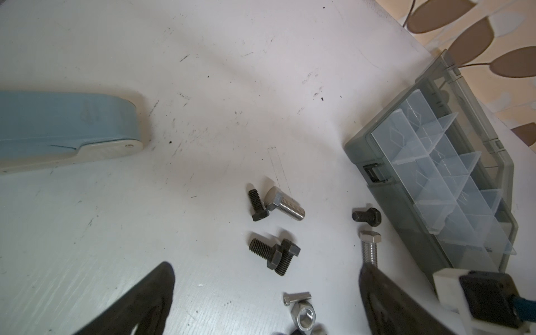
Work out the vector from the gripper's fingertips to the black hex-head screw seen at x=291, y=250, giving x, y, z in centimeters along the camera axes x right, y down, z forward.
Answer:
(2.7, 3.5, 11.1)
